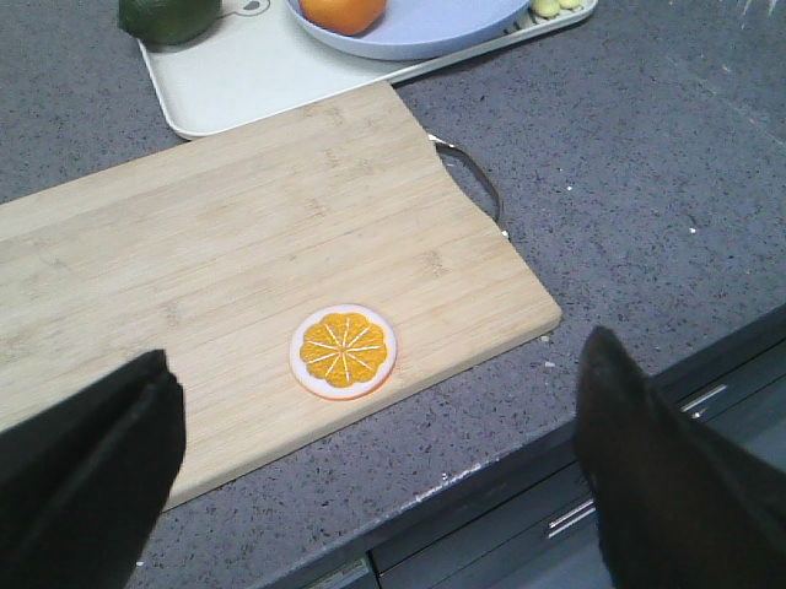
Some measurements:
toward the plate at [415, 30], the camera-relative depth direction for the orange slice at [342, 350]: farther
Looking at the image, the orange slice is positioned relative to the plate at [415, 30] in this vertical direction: down.
